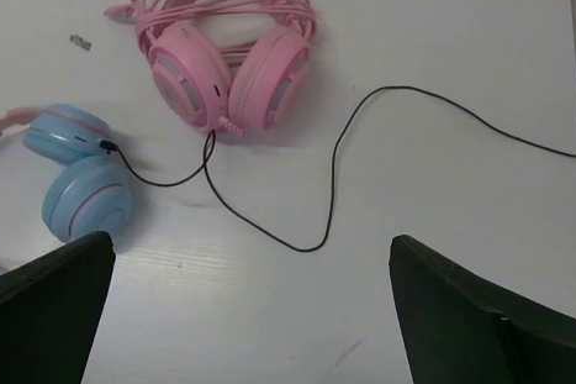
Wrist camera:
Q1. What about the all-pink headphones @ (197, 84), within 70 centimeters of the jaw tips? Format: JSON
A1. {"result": true}

